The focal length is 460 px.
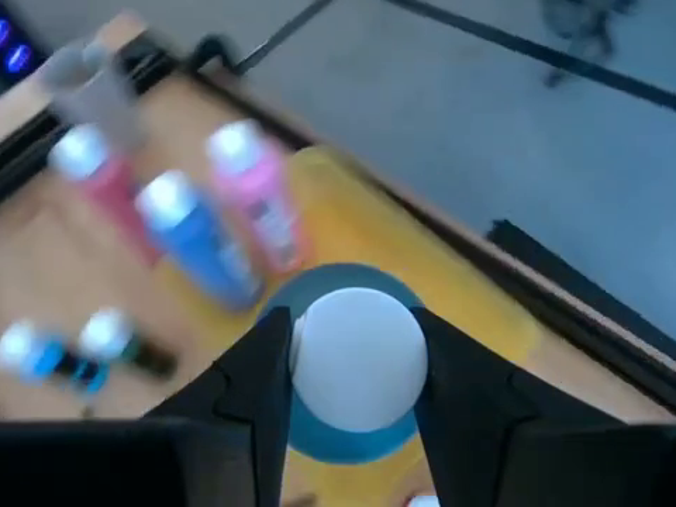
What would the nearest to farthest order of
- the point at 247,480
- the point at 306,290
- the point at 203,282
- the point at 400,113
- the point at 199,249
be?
the point at 247,480 < the point at 306,290 < the point at 199,249 < the point at 203,282 < the point at 400,113

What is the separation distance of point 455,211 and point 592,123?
21.34 inches

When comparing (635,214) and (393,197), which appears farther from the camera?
(635,214)

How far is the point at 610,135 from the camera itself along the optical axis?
146.3 centimetres

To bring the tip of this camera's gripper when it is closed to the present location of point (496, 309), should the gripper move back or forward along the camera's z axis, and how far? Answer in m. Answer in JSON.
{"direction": "forward", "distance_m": 0.273}

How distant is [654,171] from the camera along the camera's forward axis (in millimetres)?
1387

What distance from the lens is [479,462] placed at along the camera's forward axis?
0.228 ft

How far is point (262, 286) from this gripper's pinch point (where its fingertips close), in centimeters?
32.3

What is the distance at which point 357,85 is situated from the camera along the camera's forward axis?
1727mm

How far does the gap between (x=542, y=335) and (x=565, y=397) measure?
0.343m

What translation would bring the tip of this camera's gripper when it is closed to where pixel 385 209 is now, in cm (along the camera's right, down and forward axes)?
(3.6, -5.6, 29.1)

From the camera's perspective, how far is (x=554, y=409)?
0.063 metres

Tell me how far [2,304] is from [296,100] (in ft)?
4.701

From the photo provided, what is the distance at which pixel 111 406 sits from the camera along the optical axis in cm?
39.7

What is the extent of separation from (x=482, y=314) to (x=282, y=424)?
330 mm

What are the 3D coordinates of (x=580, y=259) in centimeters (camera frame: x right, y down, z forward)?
(66.3, 1.7, 129.1)

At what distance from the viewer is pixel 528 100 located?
1575 mm

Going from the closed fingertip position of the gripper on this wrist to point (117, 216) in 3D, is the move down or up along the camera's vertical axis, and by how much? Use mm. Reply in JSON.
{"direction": "up", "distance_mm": 49}

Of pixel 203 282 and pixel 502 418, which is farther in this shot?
pixel 203 282

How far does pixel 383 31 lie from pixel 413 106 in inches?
17.12

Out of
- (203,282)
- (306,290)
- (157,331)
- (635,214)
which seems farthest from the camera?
(635,214)

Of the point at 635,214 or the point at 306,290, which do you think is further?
the point at 635,214

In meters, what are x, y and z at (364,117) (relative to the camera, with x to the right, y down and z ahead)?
(0.091, -0.488, 1.646)

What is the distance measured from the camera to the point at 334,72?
1.779 meters

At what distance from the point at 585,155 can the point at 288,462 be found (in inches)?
56.07

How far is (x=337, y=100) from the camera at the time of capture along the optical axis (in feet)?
5.585

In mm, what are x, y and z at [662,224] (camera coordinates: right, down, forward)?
(890, -80, 1304)
